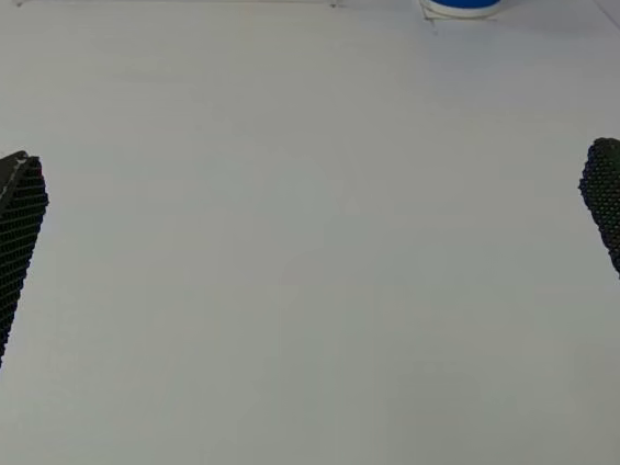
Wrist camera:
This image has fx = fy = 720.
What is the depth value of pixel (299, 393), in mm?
Looks like 261 mm.

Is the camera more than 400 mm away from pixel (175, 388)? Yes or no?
no

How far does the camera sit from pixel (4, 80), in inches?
Roughly 16.4 in.

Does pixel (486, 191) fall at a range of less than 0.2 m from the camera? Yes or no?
no

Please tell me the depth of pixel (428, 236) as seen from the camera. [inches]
The camera is 13.0 in from pixel (428, 236).

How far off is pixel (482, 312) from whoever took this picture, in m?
0.297 m, roughly.

